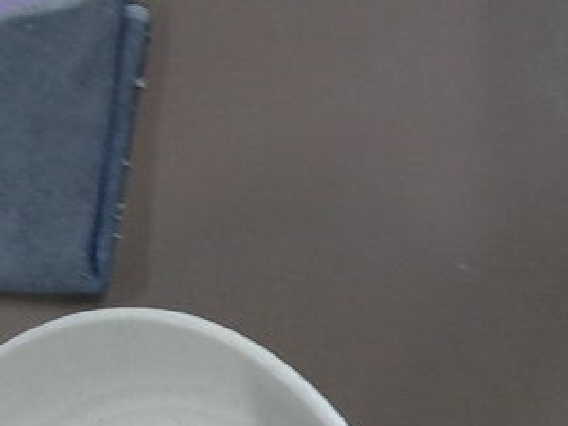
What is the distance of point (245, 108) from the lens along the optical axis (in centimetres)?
33.4

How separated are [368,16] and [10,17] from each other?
155 millimetres

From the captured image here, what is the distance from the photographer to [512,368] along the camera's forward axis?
0.26 meters

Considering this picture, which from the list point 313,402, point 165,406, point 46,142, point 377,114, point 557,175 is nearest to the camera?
point 313,402

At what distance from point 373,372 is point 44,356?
108 millimetres

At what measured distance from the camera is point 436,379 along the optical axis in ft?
0.90

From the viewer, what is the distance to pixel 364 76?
31.6 centimetres

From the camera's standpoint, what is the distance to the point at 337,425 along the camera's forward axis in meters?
0.17

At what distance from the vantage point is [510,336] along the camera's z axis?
0.876 ft

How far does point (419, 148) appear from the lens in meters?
0.30

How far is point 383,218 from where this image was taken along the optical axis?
0.974 ft

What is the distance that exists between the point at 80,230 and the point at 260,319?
0.267 ft

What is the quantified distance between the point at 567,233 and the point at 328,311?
0.08 metres

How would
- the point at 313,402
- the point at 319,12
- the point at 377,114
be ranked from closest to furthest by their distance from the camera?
the point at 313,402 < the point at 377,114 < the point at 319,12

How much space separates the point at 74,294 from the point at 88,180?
0.04 metres

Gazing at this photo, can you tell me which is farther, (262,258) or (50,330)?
(262,258)

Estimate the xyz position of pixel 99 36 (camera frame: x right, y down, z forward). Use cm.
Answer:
(-7.1, -6.8, 36.1)

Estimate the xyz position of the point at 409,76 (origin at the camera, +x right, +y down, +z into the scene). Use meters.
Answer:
(0.044, -0.047, 0.308)

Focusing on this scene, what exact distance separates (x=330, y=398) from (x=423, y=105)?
0.10 m

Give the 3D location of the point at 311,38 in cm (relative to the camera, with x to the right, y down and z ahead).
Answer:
(1.1, -6.4, 33.0)

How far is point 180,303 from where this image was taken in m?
0.32

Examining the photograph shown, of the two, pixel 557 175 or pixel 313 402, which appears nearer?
pixel 313 402
